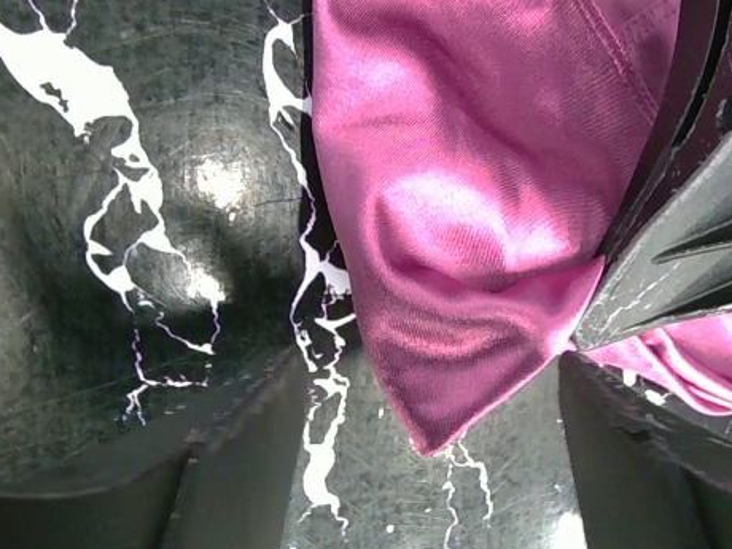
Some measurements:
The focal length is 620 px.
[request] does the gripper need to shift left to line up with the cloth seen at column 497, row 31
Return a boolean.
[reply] false
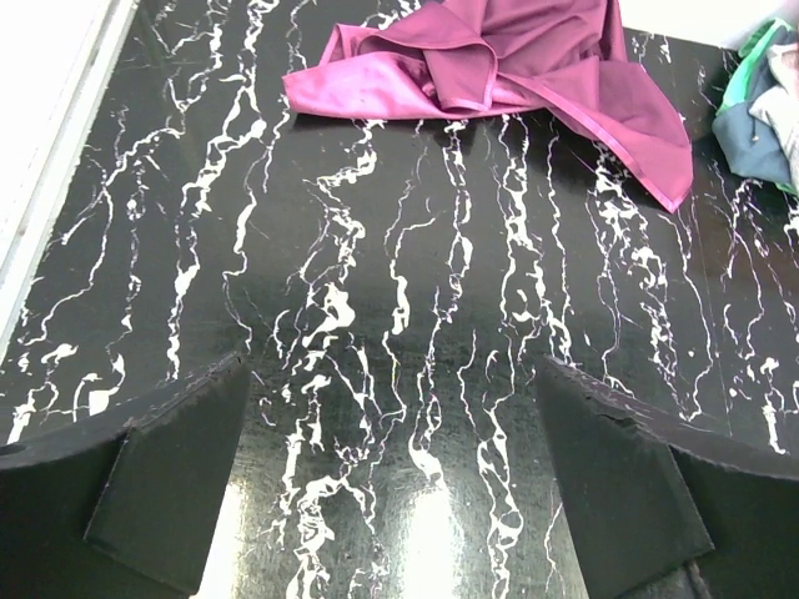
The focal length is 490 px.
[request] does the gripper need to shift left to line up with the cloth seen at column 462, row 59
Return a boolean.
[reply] false
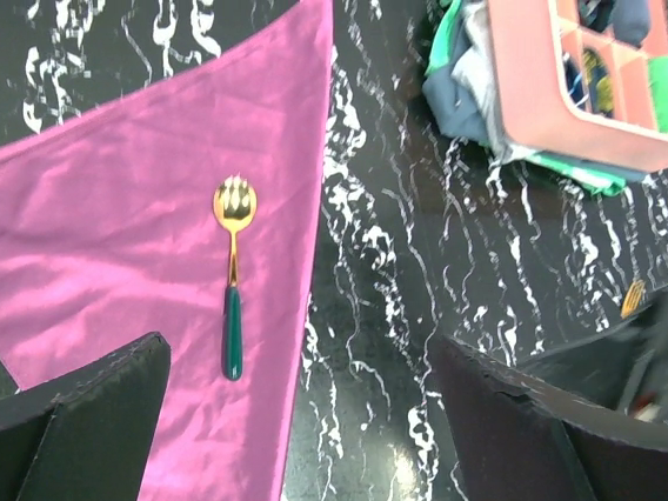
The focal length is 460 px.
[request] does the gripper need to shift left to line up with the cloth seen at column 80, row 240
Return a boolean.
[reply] true
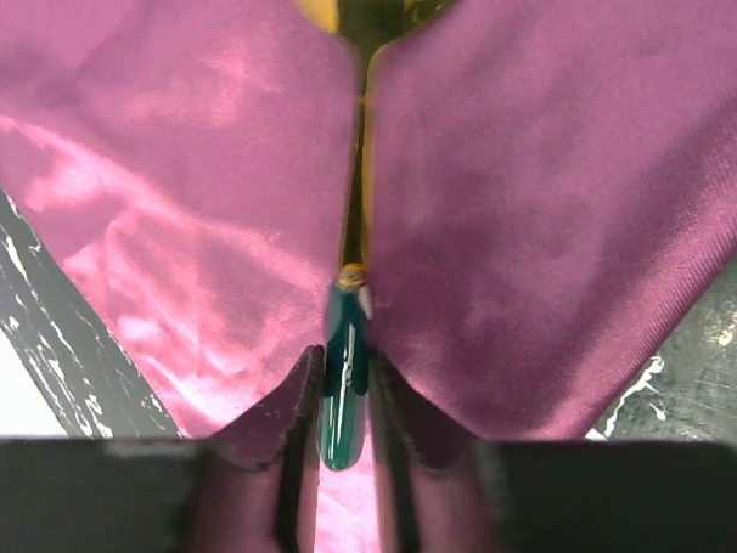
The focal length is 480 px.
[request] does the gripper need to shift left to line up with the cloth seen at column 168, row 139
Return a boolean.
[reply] true
